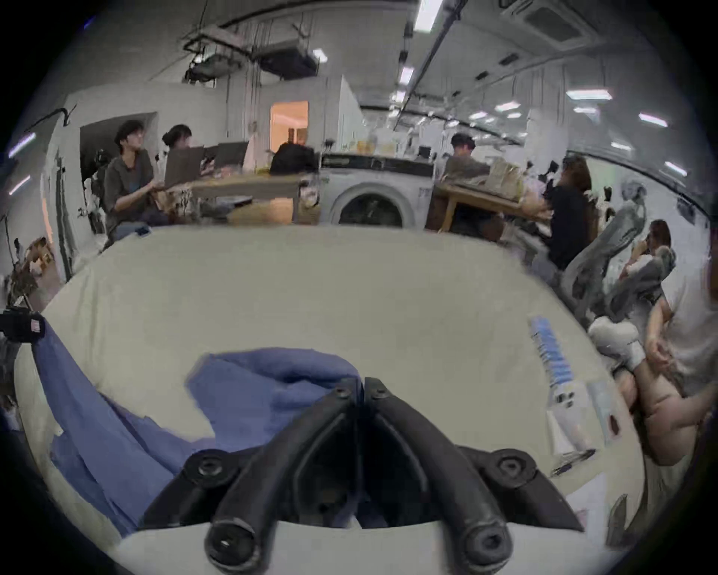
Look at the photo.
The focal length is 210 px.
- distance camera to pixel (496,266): 73.3 cm
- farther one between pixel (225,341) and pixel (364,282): pixel (364,282)
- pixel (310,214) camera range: 110.3 cm
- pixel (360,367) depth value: 31.7 cm
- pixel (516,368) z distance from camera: 31.9 cm
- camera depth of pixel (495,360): 33.9 cm
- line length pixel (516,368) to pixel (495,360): 5.2 cm
